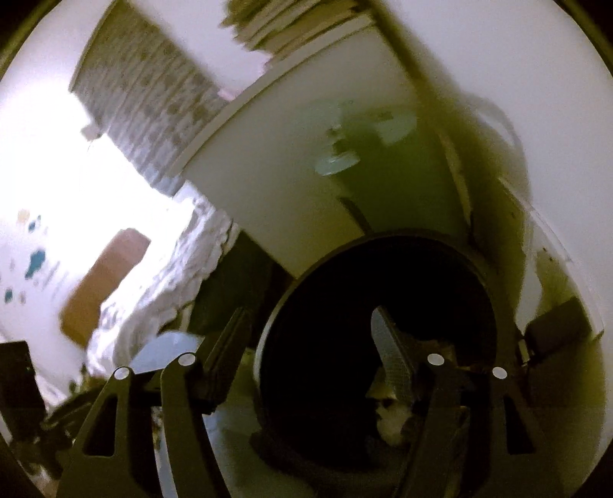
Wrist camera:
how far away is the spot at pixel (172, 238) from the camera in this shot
181.3cm
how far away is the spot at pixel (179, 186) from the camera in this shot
190.1cm
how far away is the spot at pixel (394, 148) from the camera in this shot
24.6cm
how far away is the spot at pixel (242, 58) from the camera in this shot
113.3cm
